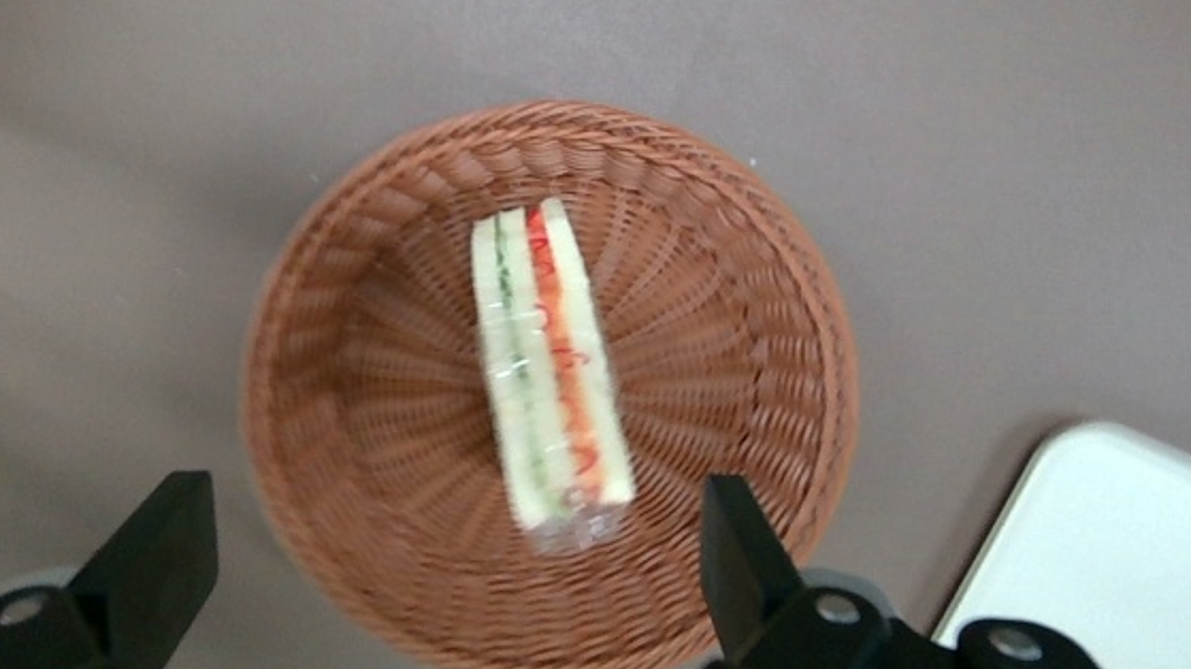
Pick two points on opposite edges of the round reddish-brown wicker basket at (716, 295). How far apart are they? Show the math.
Real size ≈ 28.8 cm
Opposite edges: (331, 596), (766, 188)
Size in the image = √((766 − 331)² + (596 − 188)²) = 596 px
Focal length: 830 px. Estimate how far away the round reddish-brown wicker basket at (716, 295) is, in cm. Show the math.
Depth = focal length × real size / size in the image = 830 × 28.8 / 596 = 40.1 cm
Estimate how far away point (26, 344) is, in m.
0.447
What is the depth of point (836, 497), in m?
0.395
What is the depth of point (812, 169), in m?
0.431
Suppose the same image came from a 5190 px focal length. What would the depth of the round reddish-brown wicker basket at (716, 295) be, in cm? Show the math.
Depth = focal length × real size / size in the image = 5190 × 28.8 / 596 = 250.8 cm
